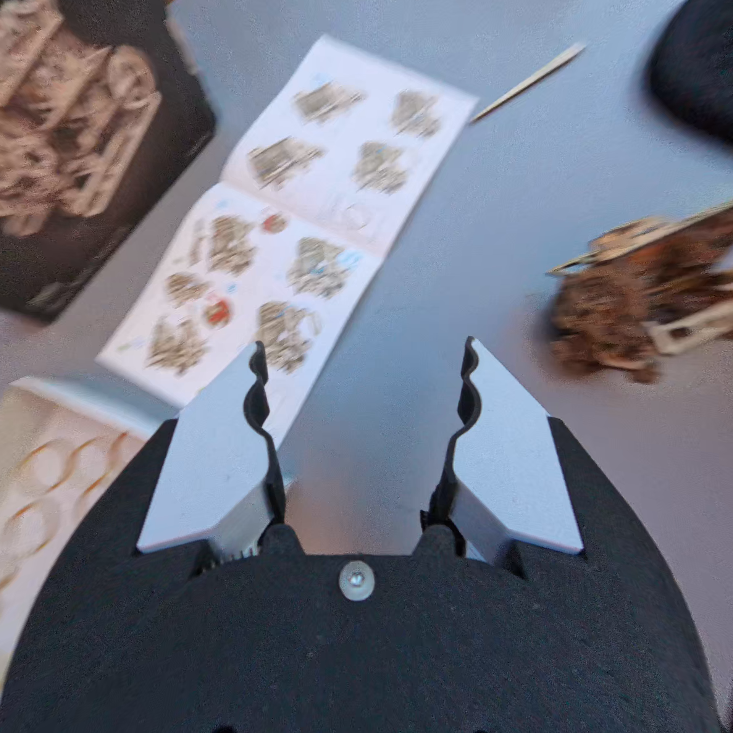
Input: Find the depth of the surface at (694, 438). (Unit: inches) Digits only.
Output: 7.8
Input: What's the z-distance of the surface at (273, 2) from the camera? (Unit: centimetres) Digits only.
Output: 26.5
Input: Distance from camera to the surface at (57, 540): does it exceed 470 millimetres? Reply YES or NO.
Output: NO
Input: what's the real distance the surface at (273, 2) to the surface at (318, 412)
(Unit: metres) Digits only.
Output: 0.353
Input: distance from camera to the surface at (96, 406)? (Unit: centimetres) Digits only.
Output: 18.0
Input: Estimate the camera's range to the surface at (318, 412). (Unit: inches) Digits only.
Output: 8.1
